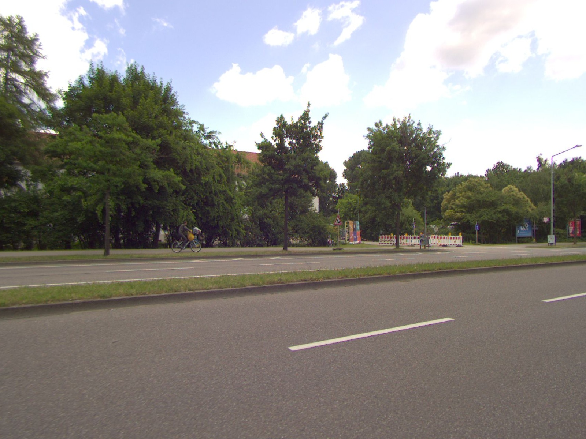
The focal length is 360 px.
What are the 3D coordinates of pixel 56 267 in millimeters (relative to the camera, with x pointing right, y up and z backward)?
(-8293, -1606, -12330)

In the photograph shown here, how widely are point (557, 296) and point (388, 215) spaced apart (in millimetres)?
19310

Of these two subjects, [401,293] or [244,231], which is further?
[244,231]

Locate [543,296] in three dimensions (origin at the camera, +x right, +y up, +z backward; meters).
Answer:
(5.19, -1.54, -7.69)

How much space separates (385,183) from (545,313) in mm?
24233

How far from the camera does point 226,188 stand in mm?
26434

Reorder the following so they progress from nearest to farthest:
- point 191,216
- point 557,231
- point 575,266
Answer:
point 575,266
point 191,216
point 557,231

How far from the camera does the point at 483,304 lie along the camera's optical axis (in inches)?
266

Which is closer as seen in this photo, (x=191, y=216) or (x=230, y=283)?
(x=230, y=283)

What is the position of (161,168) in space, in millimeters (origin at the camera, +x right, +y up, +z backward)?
(-8351, 3081, -22530)

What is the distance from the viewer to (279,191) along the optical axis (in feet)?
71.8

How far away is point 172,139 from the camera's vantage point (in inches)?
938

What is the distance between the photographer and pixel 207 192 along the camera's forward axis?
85.4ft

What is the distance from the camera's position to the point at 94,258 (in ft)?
50.5

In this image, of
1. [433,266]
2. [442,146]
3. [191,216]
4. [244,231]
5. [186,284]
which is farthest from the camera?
[244,231]

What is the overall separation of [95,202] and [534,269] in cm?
2128

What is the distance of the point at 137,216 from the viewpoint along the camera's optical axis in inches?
950

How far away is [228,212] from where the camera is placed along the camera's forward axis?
27752 mm

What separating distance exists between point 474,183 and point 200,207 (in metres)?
41.6

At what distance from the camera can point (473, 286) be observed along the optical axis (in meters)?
8.44

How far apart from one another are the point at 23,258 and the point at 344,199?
53.4 metres

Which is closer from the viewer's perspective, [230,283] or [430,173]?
[230,283]

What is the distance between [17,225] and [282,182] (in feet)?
55.9
